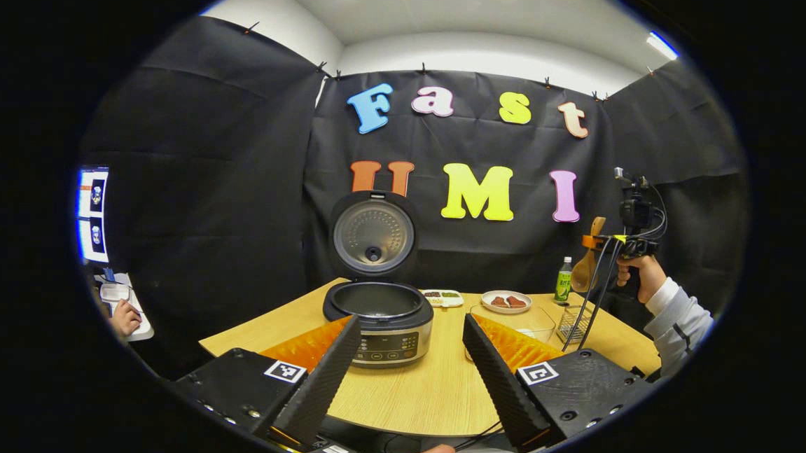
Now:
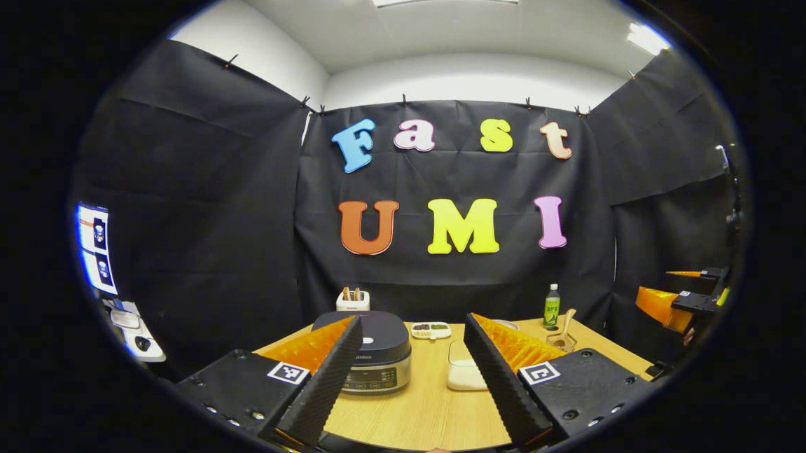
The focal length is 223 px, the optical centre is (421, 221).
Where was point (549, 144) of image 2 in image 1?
[566, 122]
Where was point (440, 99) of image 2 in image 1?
[459, 70]
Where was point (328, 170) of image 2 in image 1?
[341, 131]
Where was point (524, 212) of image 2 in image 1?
[539, 183]
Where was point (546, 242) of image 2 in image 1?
[560, 216]
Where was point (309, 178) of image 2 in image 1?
[321, 138]
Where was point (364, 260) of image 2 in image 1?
hidden
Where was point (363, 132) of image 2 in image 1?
[380, 96]
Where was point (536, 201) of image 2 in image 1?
[551, 174]
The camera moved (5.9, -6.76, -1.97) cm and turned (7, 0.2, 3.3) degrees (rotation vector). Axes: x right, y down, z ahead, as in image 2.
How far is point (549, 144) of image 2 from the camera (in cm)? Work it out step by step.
Same point in image 1: (566, 122)
Lens distortion: too large to triangulate
Estimated depth ≈ 103.0 cm
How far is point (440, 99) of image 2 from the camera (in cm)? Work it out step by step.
Same point in image 1: (459, 70)
Lens distortion: too large to triangulate
Estimated depth ≈ 117.3 cm
